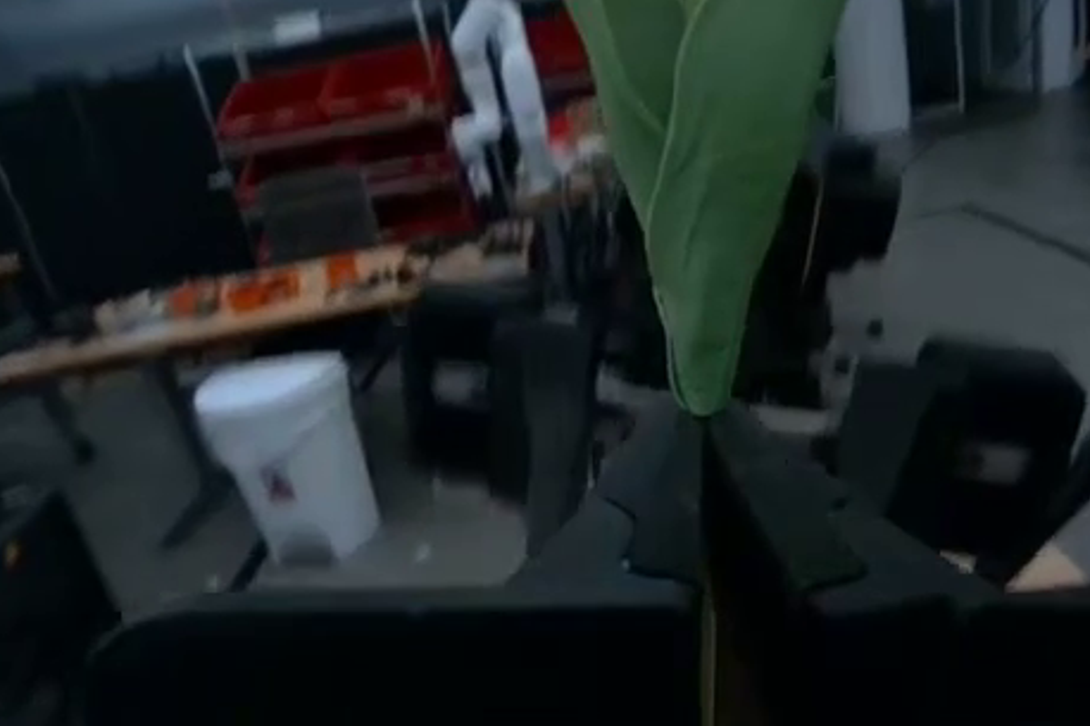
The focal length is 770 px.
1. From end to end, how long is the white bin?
0.665 metres
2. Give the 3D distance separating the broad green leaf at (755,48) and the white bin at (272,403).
2.450 metres
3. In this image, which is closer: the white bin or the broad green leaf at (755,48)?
The broad green leaf
